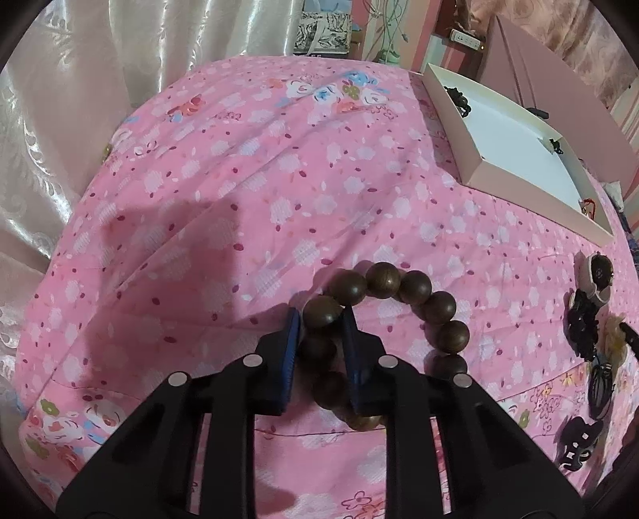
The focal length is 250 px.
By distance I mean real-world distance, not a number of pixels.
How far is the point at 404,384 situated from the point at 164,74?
434 mm

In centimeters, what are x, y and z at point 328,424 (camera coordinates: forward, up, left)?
(10.2, -8.4, -0.5)

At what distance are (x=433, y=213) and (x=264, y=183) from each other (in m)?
0.120

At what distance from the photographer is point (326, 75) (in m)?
0.241

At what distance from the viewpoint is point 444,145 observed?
20.9cm

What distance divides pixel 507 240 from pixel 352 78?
235 mm

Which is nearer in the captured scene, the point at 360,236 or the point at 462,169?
the point at 360,236

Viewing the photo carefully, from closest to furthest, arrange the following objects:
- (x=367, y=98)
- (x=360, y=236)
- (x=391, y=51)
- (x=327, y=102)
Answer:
(x=360, y=236), (x=327, y=102), (x=367, y=98), (x=391, y=51)

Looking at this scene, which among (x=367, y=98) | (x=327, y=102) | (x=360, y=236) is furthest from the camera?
(x=367, y=98)

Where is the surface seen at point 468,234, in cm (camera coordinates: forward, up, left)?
(16.3, 1.6, -11.3)

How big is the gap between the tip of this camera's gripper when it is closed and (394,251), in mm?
63

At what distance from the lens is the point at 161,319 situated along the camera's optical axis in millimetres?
105

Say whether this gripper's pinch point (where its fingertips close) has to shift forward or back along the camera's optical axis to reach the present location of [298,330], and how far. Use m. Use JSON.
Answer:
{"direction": "back", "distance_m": 0.024}

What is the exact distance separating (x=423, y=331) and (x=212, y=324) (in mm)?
117

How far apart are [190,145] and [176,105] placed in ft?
0.315

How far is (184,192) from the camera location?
15.0cm

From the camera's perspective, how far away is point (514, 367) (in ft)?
0.386

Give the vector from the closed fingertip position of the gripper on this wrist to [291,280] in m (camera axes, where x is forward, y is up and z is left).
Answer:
(0.005, 0.021, 0.015)

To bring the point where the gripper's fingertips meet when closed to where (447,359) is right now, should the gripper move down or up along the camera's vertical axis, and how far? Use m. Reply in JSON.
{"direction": "down", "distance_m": 0.024}

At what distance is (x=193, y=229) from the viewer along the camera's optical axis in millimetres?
115

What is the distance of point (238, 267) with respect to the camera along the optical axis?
132 mm

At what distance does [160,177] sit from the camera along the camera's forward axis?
0.156 m

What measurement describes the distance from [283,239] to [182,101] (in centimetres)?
22.2

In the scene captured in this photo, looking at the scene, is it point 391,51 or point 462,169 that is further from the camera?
point 391,51

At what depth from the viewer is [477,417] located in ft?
0.144

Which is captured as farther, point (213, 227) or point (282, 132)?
point (282, 132)

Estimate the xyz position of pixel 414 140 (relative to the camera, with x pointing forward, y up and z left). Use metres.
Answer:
(0.203, 0.108, -0.090)
